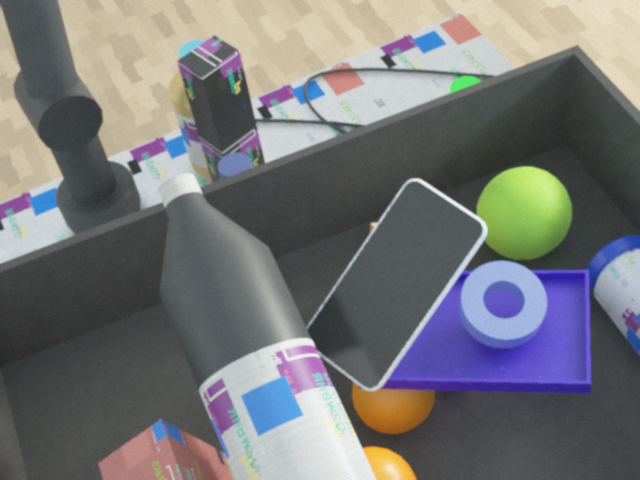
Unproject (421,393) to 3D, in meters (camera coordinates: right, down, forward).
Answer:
(0.079, 0.120, 0.797)

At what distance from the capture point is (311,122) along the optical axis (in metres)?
1.078

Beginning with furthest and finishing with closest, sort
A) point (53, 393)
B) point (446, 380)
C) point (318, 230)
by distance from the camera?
point (318, 230)
point (53, 393)
point (446, 380)

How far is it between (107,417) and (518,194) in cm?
40.2

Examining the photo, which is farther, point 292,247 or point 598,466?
point 292,247

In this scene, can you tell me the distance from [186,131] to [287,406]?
0.406 metres

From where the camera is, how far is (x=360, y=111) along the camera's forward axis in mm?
1084

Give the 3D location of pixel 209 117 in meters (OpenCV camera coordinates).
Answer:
(-0.097, -0.107, 0.894)

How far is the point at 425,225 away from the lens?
774mm

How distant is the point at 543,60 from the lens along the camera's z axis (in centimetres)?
92.6

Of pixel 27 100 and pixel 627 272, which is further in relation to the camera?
pixel 27 100

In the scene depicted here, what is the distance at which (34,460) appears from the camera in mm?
860

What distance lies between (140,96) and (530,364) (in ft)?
5.583

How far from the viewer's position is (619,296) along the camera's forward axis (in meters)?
0.835

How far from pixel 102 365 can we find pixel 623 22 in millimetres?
1739

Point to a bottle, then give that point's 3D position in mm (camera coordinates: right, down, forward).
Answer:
(250, 349), at (-47, 74, 691)

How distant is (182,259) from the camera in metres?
0.722

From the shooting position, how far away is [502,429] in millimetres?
828
